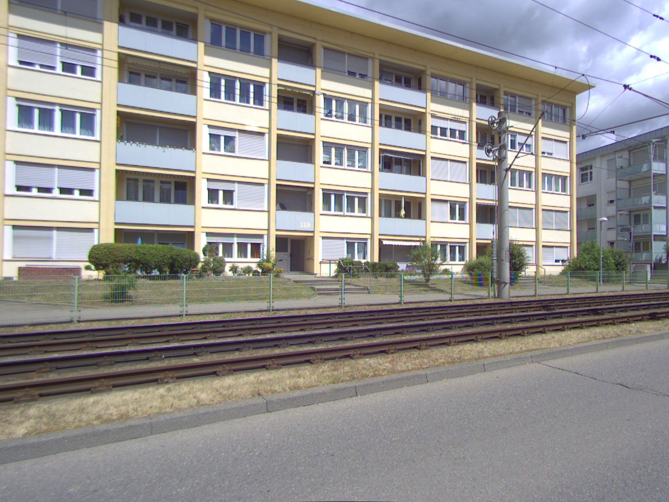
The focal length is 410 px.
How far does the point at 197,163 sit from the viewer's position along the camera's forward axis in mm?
20594

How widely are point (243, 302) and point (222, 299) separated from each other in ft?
3.10

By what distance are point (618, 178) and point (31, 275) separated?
5116cm

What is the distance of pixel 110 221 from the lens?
19.1m

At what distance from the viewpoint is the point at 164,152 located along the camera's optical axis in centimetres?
2005

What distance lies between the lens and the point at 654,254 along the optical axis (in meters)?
38.4

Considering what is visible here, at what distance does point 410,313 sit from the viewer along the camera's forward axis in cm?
1163

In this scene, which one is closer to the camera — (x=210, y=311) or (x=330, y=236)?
(x=210, y=311)

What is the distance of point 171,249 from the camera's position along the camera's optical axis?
1815 cm

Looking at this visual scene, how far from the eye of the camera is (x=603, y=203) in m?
45.2

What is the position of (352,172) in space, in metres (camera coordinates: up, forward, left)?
(4.41, 24.22, -1.05)

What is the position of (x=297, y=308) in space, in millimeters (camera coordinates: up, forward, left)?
(-1714, 12814, 1139)

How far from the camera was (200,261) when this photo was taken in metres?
19.1

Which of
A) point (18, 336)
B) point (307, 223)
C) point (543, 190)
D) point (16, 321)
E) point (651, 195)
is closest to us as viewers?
point (18, 336)

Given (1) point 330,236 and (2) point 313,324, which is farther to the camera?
(1) point 330,236

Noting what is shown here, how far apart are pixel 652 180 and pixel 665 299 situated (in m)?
31.8

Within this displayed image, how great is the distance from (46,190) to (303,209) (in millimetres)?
11728

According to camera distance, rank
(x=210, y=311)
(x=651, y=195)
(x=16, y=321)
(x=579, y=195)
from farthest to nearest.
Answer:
(x=579, y=195), (x=651, y=195), (x=210, y=311), (x=16, y=321)

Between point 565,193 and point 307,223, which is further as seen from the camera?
point 565,193

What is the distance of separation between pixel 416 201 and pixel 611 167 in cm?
2819

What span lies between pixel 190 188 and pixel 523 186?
2284cm

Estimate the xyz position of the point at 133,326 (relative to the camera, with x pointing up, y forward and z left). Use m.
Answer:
(-1.65, 9.56, 4.60)

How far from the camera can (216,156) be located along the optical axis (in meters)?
21.2
